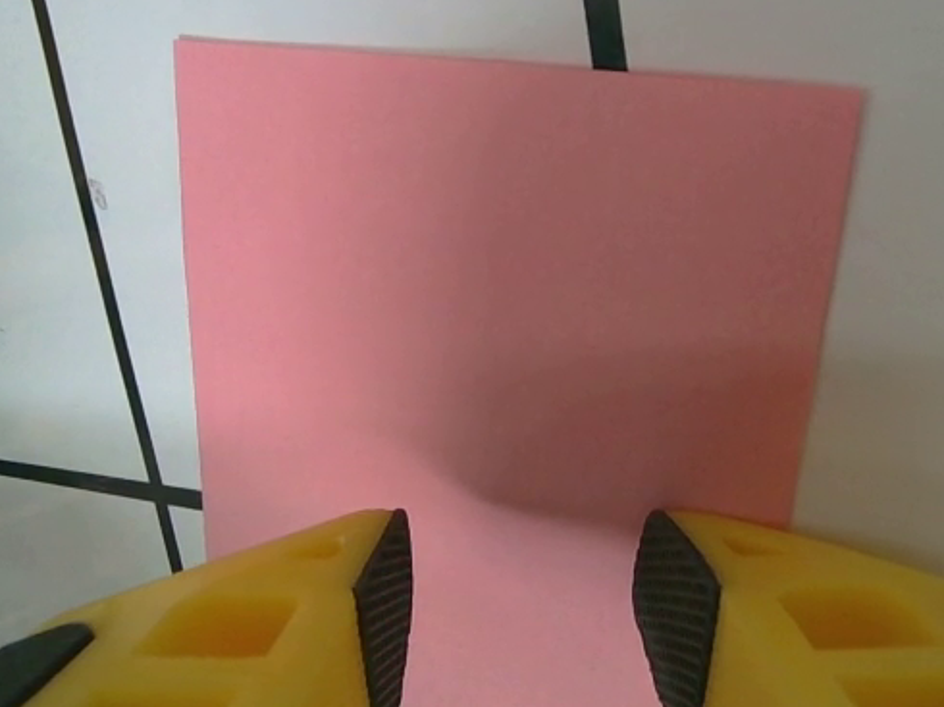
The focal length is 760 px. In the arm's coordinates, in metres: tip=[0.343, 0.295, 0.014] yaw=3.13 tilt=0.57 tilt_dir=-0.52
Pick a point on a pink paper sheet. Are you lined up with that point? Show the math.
Pink paper sheet: pixel (509, 303)
Going straight down, the gripper lands at: (556, 524)
Error right in the picture: about -0.005 m
Error up in the picture: about 0.029 m
Picture right, in the arm's axes = (cos(yaw), sin(yaw)) = (cos(3.13), sin(3.13)) = (-1.000, 0.012)
Picture up, in the arm's axes = (-sin(yaw), cos(yaw)) = (-0.012, -1.000)
Move = error right * picture right + error up * picture up = -0.005 * (-1.000, 0.012) + 0.029 * (-0.012, -1.000) = (0.005, -0.029) m
Goal = tip + move = (0.343, 0.295) + (0.005, -0.029) = (0.348, 0.266) m
Distance to move = sqrt(0.005^2 + (-0.029)^2) = 0.029 m
Lined up (within 0.02 m)? 0.029 >= 0.02, so no
